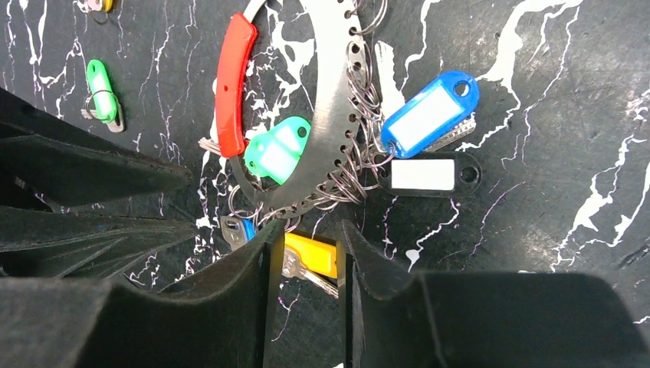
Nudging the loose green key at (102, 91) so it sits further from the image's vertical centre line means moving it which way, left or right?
left
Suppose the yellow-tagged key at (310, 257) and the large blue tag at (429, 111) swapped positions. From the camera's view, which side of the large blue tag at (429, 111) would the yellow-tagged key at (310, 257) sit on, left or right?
right
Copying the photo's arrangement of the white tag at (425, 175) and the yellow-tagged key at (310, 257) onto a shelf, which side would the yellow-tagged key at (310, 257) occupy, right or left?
left
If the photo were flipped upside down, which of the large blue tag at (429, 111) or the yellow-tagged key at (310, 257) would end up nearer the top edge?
the yellow-tagged key
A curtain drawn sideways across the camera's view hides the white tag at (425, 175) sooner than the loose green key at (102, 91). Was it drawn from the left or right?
right
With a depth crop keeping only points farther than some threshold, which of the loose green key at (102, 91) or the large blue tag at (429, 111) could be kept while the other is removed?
the loose green key
